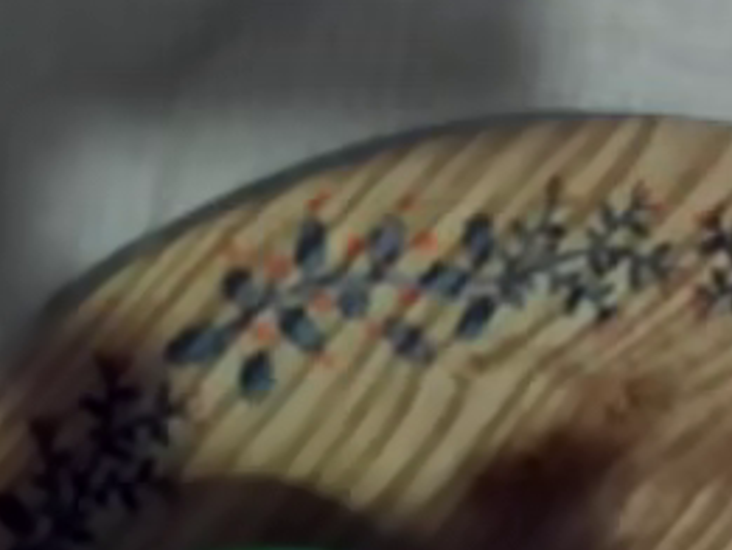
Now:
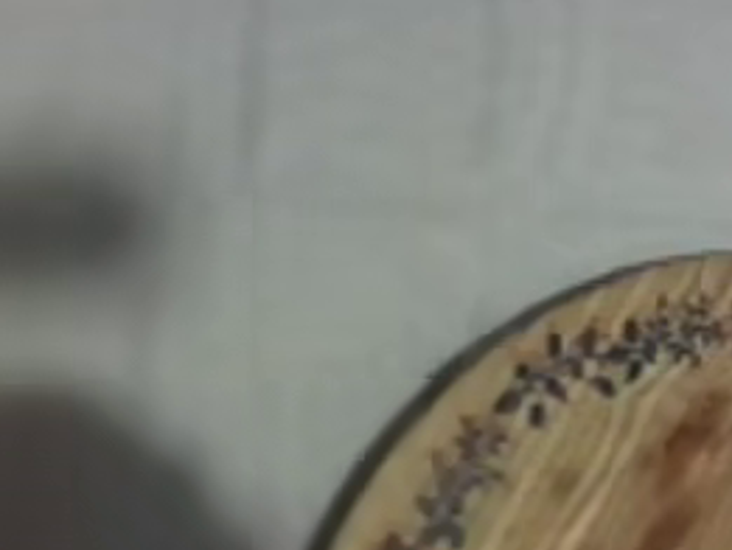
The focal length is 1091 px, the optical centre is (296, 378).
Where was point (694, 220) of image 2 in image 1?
[651, 48]
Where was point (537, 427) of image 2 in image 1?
[251, 397]
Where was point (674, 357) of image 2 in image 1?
[564, 303]
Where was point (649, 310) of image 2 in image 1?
[523, 203]
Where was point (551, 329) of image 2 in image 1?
[311, 211]
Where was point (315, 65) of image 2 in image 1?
out of view
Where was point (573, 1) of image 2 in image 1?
out of view
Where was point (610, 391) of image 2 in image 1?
[418, 348]
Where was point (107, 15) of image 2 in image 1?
out of view
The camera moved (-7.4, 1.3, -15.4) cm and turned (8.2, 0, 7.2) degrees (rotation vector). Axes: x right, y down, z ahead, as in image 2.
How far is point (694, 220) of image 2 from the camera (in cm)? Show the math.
In image 1: (651, 48)
Lens distortion: too large to triangulate
Depth by eye: about 33.4 cm
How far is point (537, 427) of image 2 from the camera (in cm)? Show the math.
In image 1: (251, 397)
Lens distortion: small
Corrected for the turn = (251, 397) rotated by (-8.2, 0, -7.2) degrees = (263, 560)
Disparity in x = 263 - 537 = -274 px
Pixels from centre = 263 - 296 = -33 px
Depth = (focal length * move right - pixels from centre * move ahead) / disparity = (1091 * (-7.4) - (-33) * (-15.4)) / (-274) = (-8073.4 - 508.2) / (-274) = -8581.6 / (-274) = 31.3 cm
